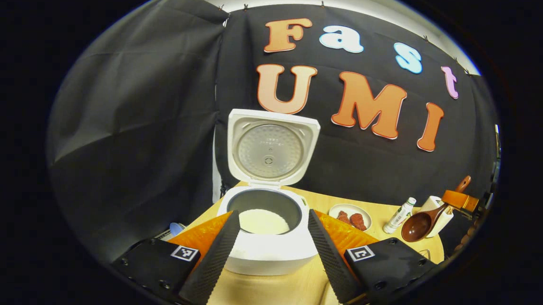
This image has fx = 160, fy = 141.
Query: Is it the plate near x=337, y=210 or the point at x=209, y=122 that's closer to the camera?
Result: the plate near x=337, y=210
Query: For the point at x=212, y=223 and the point at x=239, y=124, whose distance to the camera is larger?
Result: the point at x=239, y=124
Query: What is the distance between the camera and the point at x=270, y=168? No need to be exact. Say it as you would aloud.
Result: forty-six centimetres
